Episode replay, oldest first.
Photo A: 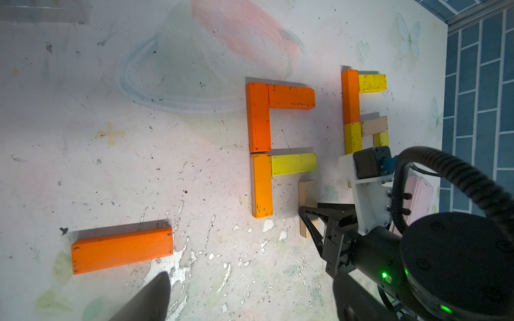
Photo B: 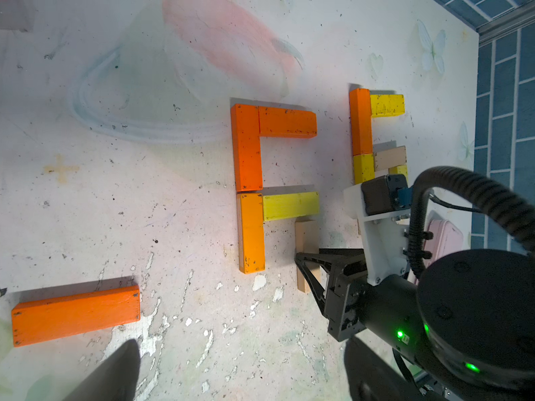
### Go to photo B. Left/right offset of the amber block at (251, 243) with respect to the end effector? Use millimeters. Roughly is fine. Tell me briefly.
Close to 12 mm right.

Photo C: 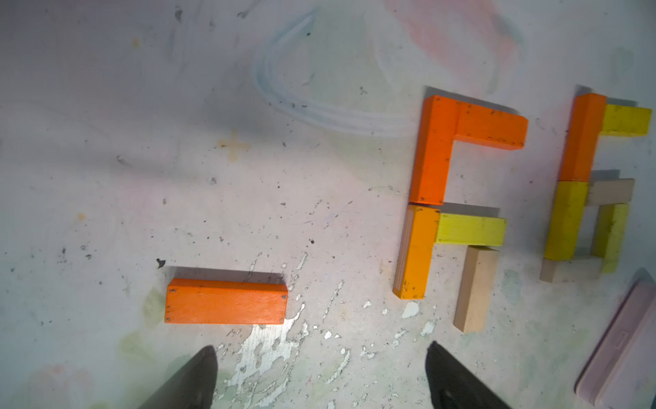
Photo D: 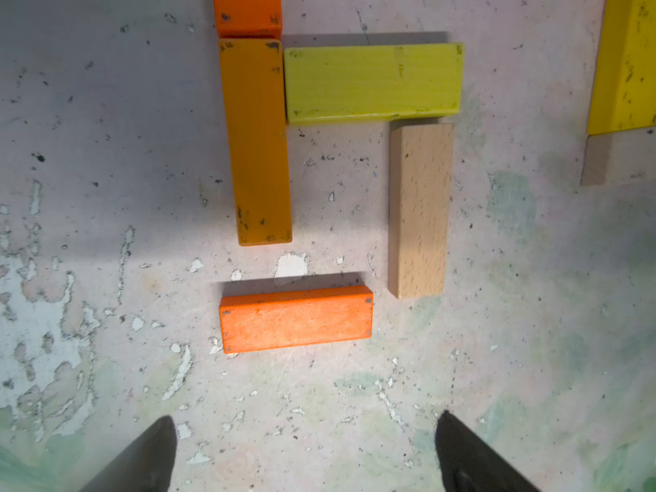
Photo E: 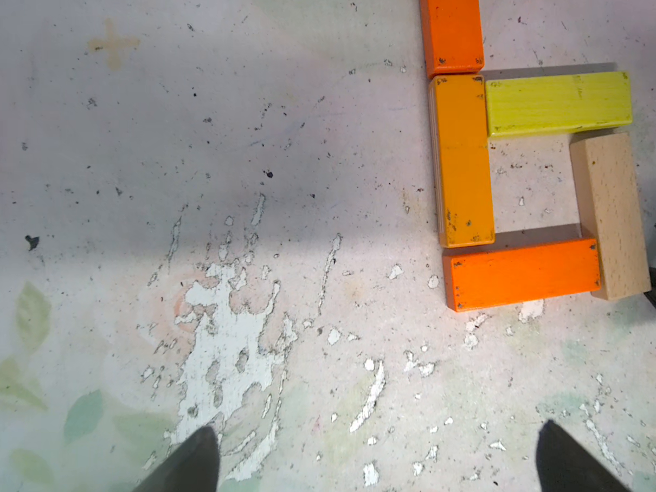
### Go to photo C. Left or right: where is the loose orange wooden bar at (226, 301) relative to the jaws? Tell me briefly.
Easy: left.

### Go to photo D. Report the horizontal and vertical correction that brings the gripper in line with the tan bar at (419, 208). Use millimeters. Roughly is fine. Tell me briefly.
I'd say 63 mm right and 45 mm up.

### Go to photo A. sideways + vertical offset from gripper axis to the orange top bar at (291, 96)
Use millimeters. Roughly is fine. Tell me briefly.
Approximately 61 mm right and 60 mm up.

